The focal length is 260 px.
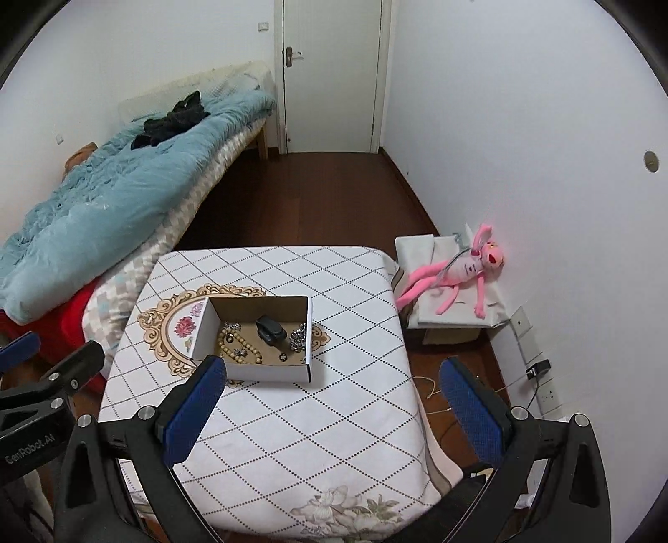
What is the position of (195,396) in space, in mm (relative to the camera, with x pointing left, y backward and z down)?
(49, -77, 41)

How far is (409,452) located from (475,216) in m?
0.904

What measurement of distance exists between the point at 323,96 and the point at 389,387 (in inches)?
88.93

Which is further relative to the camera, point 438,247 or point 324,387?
point 438,247

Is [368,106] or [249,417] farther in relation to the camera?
[368,106]

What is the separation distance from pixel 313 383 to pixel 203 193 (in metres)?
0.840

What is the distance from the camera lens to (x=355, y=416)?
1.141ft

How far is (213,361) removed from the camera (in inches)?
3.81

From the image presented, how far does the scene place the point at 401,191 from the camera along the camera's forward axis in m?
1.724

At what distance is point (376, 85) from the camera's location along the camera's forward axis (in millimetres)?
1708

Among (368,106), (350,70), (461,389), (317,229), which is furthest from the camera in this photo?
(368,106)

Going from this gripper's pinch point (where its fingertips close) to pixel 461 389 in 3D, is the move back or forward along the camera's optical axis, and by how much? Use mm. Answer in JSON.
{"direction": "back", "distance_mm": 45}

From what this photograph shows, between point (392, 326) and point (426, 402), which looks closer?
point (392, 326)

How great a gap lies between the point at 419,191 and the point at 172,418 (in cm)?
164.8

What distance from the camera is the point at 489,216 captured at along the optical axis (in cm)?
79.8

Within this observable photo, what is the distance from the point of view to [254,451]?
0.995ft

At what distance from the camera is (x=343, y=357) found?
415 mm

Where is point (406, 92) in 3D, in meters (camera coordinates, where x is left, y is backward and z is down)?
(-0.513, -1.374, -1.327)

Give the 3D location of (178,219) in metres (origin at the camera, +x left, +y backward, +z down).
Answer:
(0.495, -0.703, -0.207)

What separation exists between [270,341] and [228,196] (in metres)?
1.532

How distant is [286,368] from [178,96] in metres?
2.301

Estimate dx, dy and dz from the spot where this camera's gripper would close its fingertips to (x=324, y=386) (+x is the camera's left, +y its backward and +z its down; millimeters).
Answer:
(13, -250, 124)

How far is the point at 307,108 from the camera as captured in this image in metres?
1.857

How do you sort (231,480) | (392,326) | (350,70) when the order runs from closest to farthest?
1. (231,480)
2. (392,326)
3. (350,70)

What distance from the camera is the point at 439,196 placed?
1.203m

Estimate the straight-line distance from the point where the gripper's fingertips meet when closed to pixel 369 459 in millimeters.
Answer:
279

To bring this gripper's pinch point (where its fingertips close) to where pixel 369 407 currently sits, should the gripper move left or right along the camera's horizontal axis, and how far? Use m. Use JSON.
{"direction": "right", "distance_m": 0.055}
